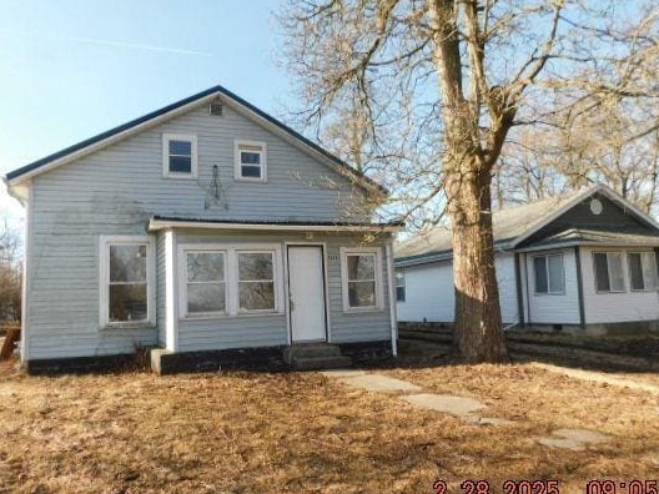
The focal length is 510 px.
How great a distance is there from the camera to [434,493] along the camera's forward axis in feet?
12.9

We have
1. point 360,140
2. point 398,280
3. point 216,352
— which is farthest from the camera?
point 398,280

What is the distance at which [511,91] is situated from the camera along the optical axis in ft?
28.5

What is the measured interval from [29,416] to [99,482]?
321 centimetres

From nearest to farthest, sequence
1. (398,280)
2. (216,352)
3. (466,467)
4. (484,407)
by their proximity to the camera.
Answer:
(466,467) → (484,407) → (216,352) → (398,280)

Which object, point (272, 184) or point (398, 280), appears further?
point (398, 280)

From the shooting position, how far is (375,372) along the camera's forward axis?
10.0 m

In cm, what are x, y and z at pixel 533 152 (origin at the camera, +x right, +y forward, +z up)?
(400, 1024, 185)

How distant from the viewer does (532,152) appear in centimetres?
1039

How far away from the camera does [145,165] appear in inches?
477

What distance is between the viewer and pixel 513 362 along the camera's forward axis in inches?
409

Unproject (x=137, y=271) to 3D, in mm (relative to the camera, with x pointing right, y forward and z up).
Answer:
(-4491, 11766, -570)

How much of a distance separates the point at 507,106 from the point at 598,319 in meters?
10.4

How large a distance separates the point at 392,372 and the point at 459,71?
643 cm

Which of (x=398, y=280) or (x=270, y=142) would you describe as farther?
(x=398, y=280)

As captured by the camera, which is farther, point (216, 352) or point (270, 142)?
point (270, 142)

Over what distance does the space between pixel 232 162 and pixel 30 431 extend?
8299 millimetres

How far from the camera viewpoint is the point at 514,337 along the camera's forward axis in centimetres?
1640

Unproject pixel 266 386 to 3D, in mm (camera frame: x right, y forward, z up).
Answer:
(-1085, 8672, -2386)

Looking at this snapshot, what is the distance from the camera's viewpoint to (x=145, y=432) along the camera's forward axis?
18.8 feet

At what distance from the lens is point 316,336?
1170 cm

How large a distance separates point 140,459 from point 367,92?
384 inches

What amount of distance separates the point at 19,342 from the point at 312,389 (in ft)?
30.7
